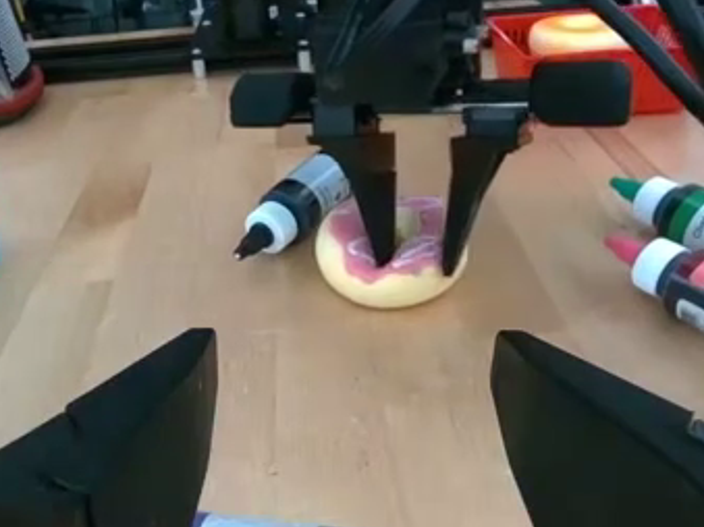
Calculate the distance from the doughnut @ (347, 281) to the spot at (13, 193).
Around 28.4 cm.

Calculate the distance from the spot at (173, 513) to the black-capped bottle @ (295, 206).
Around 31.9 cm.

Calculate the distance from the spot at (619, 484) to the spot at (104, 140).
Around 55.0 cm.

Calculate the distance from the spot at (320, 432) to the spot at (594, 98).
Around 18.5 cm.

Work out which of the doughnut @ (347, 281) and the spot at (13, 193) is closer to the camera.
The doughnut @ (347, 281).

